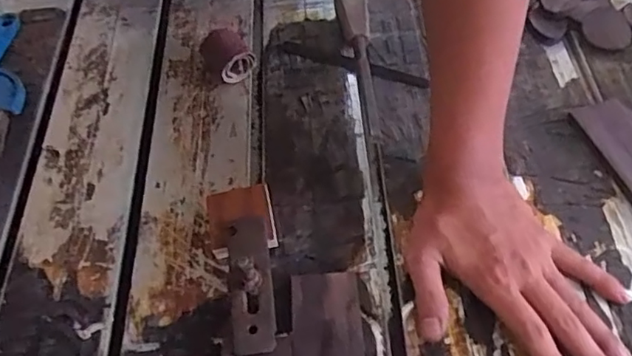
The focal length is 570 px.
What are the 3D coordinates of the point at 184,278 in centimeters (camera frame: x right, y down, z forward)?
(-10.0, 7.7, 43.1)

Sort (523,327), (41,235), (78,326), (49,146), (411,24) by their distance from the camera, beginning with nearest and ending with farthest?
(523,327) → (78,326) → (41,235) → (49,146) → (411,24)

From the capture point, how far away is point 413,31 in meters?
0.564

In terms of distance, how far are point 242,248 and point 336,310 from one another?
8.1cm

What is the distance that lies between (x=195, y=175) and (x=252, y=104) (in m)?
0.093

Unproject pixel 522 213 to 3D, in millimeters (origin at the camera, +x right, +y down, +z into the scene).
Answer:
(150, 26, 415)

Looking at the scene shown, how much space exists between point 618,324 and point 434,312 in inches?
5.15

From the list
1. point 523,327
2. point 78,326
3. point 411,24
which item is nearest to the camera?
point 523,327

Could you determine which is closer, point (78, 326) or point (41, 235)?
point (78, 326)

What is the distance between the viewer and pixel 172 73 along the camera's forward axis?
551 mm

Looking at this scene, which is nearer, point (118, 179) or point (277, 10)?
point (118, 179)

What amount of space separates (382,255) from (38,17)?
45.6cm

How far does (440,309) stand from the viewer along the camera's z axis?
0.379m

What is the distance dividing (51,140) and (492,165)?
0.384m

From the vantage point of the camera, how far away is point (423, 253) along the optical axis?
15.72 inches

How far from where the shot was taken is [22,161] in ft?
1.646

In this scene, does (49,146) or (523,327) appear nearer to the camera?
(523,327)

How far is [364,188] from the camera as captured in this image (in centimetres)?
46.9

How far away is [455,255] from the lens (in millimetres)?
393

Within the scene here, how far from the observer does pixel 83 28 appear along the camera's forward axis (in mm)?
595

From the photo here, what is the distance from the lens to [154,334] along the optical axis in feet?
1.332

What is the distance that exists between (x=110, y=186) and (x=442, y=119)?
283mm

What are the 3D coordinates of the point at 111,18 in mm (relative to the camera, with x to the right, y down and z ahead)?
(-218, -170, 600)
